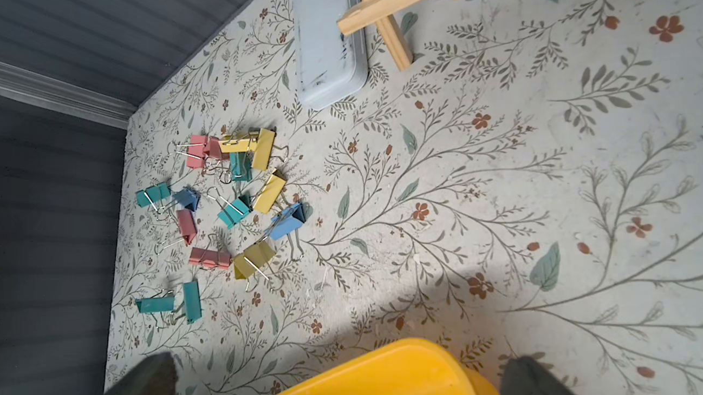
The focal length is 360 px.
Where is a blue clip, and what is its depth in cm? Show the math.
Location: (291, 219)
Edge pixels: (268, 235), (303, 210)
Size in the image = sqrt((303 - 268)^2 + (235 - 210)^2) = 43 px
Real size: about 5.0 cm
Depth = focal length * real size / size in the image = 360 * 5.0 / 43 = 41.9 cm
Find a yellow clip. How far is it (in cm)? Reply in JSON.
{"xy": [262, 154], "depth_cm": 48.8}
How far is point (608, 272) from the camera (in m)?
0.239
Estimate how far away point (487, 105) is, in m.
0.313
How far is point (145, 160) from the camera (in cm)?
76.3
